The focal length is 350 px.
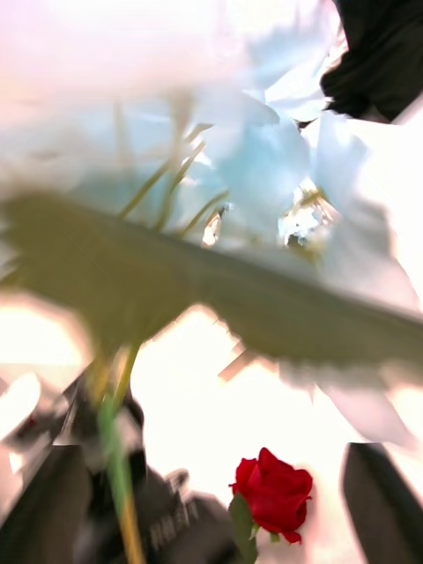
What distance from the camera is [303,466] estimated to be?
1.281 feet

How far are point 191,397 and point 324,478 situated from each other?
276mm

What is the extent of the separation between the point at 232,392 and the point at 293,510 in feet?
0.676

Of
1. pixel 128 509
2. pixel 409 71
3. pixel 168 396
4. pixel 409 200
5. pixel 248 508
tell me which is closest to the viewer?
pixel 128 509

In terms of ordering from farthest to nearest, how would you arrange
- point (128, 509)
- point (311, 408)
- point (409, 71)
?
point (409, 71) → point (311, 408) → point (128, 509)

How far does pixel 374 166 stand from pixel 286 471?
0.495 metres

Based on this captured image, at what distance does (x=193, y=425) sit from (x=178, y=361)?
0.106 meters

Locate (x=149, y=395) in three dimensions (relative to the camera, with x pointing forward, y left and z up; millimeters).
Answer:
(694, 116, -225)

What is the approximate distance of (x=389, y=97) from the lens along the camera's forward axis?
1.052 meters

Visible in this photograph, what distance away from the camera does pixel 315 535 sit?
1.130ft

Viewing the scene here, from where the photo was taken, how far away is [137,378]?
0.760 meters

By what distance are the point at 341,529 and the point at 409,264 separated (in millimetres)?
307

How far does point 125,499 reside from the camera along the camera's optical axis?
18.9cm

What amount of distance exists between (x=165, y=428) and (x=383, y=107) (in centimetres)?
111.6

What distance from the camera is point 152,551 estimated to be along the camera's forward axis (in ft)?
0.591

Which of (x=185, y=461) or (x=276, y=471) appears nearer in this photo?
(x=276, y=471)

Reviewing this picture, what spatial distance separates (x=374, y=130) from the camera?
0.637 metres

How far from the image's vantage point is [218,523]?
0.196m

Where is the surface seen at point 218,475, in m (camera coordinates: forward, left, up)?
(0.468, -0.015, -0.262)

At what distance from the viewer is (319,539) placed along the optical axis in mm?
339

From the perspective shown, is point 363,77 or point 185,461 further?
point 363,77

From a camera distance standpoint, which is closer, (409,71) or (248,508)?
(248,508)

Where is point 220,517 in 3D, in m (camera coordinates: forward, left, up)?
(0.200, -0.008, -0.137)
